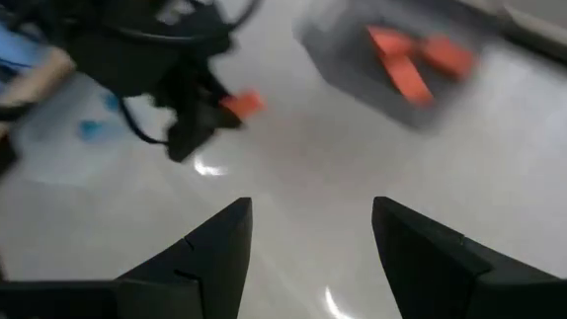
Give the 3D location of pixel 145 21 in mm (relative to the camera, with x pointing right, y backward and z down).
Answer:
(-90, -210, -90)

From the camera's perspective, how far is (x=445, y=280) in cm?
6.8

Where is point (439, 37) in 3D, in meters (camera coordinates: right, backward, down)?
(0.202, -0.410, -0.159)

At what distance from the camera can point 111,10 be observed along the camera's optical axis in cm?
19.7

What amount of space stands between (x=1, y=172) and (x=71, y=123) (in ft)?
0.586

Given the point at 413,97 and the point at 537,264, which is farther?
the point at 413,97

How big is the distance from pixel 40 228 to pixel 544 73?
73.6 centimetres

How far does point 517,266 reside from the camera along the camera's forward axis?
62 millimetres

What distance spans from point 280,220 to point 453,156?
0.710 feet

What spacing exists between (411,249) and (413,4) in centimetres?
44.8

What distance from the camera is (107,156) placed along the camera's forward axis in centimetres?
52.6

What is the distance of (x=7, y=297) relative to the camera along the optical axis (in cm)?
3.5

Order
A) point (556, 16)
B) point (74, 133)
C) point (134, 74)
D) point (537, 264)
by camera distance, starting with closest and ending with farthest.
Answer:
point (134, 74) < point (537, 264) < point (556, 16) < point (74, 133)

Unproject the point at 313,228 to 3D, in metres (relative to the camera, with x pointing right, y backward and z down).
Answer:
(0.036, -0.382, 0.082)

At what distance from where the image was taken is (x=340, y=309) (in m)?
0.344

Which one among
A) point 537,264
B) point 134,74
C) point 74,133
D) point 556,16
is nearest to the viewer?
point 134,74

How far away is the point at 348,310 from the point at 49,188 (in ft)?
1.696

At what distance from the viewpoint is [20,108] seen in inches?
21.37

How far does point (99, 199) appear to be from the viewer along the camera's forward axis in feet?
1.643

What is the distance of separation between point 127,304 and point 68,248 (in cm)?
55.5

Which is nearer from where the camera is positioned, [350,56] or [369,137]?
[369,137]

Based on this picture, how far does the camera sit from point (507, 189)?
0.333 metres

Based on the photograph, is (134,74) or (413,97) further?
(413,97)
